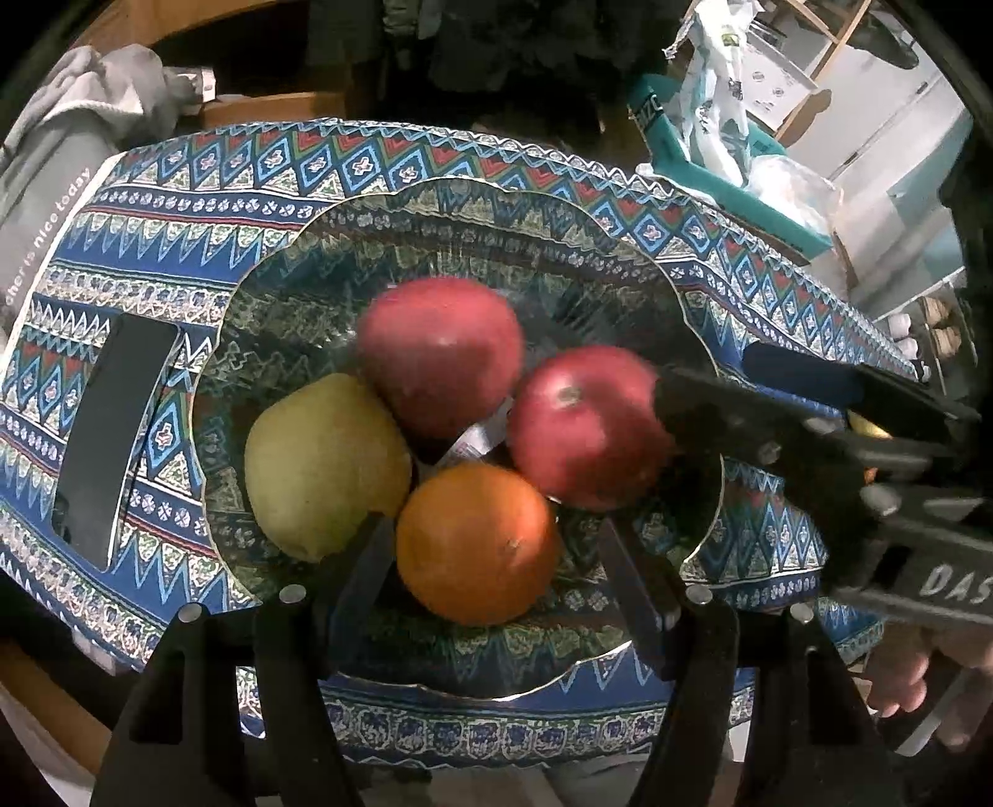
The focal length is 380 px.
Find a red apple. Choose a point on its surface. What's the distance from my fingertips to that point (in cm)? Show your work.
Where the fingertips would meet: pixel (493, 517), depth ~ 13.1 cm
Red apple: pixel (440, 354), depth ~ 13.5 cm
Ahead = object depth - fingertip depth = 13.5 - 13.1 = 0.4 cm
Right of the fingertips ~ -1.9 cm
Down from the fingertips ~ -5.8 cm
Straight-line distance = sqrt(ahead**2 + right**2 + down**2) = sqrt(0.4**2 + (-1.9)**2 + (-5.8)**2) = 6.1 cm
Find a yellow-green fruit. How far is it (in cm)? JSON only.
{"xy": [323, 459], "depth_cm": 12.1}
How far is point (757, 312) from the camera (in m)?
0.250
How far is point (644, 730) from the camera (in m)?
0.146
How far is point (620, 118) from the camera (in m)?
0.408
